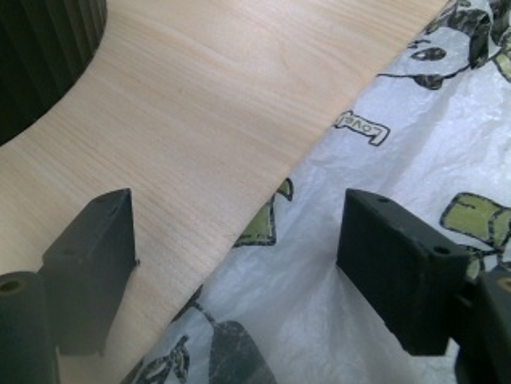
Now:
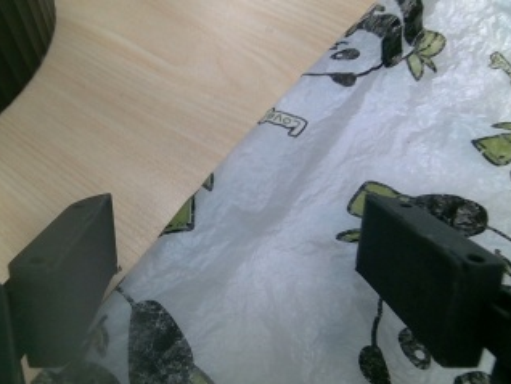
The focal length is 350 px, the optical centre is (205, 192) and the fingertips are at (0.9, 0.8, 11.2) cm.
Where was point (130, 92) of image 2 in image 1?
[190, 88]
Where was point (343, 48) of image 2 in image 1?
[425, 47]
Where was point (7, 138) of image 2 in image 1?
[59, 134]
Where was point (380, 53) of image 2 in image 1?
[467, 53]
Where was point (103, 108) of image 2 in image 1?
[161, 104]
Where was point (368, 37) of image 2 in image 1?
[454, 35]
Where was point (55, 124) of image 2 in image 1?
[110, 120]
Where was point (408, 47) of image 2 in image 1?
[495, 47]
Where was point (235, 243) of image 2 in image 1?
[315, 261]
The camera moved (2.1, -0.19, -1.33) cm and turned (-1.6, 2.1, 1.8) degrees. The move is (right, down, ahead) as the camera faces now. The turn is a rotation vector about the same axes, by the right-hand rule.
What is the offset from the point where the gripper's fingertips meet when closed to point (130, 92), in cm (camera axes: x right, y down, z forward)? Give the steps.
In image 1: (190, 88)
Lens distortion: small
Corrected for the turn = (190, 88) rotated by (1.6, -2.1, -1.8) degrees = (173, 78)
Parallax in x = 173 − 130 = 43 px
Pixels from centre = 173 − 205 = -32 px
Depth = (focal length × move right − pixels from centre × move ahead) / parallax = (350 × 2.1 − (-32) × (-1.33)) / 43 = (735 − 42.56) / 43 = 692.44 / 43 = 16.1 cm
Right of the camera = (x − centre x) × depth / focal length = (130 − 205) × 16.1 / 350 = -3.5 cm
Down from the camera = (y − centre y) × depth / focal length = (92 − 192) × 16.1 / 350 = -4.6 cm
Offset = (right, down, depth) − fingertips = (-3.5, -4.6, 16.1) − (0.9, 0.8, 11.2) = (-4.4, -5.4, 4.9) cm
Is that point where the fingertips would close? no
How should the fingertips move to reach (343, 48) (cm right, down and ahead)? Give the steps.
In image 1: (425, 47)
Lens distortion: small
Corrected for the turn = (425, 47) rotated by (1.6, -2.1, -1.8) degrees = (405, 32)
Parallax in x = 405 − 343 = 62 px
Pixels from centre = 405 − 205 = 200 px
Depth = (focal length × move right − pixels from centre × move ahead) / parallax = (350 × 2.1 − 200 × (-1.33)) / 62 = (735 − (-266)) / 62 = 1001 / 62 = 16.1 cm
Right of the camera = (x − centre x) × depth / focal length = (343 − 205) × 16.1 / 350 = 6.3 cm
Down from the camera = (y − centre y) × depth / focal length = (48 − 192) × 16.1 / 350 = -6.6 cm
Offset = (right, down, depth) − fingertips = (6.3, -6.6, 16.1) − (0.9, 0.8, 11.2) = (5.4, -7.4, 4.9) cm
Is that point where the fingertips would close? no
